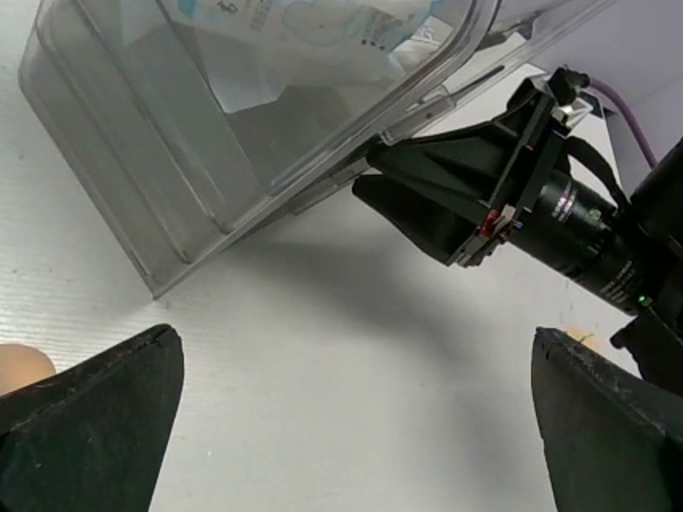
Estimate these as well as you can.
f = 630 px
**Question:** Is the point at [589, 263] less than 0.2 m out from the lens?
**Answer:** No.

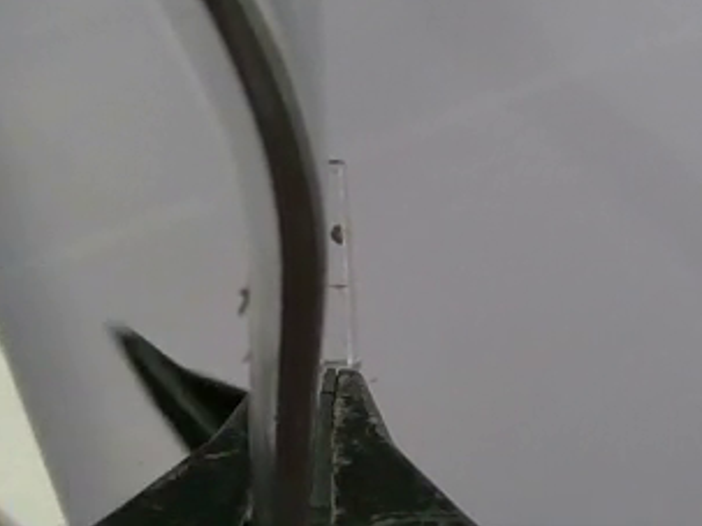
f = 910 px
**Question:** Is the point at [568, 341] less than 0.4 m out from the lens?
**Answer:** No.

